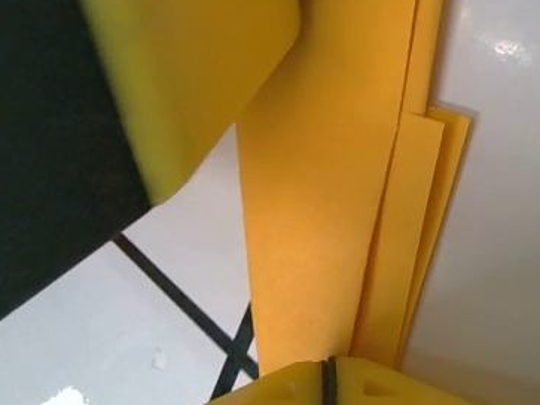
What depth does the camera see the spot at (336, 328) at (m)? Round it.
That's 0.10 metres.
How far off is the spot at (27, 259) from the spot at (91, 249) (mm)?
I'd say 7 millimetres.
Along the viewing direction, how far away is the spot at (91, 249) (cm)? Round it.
Close to 7 centimetres.
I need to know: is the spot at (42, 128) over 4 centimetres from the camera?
Yep
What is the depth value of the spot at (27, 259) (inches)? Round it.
Roughly 3 inches from the viewpoint.
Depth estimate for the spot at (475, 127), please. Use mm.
Estimated at 81 millimetres.
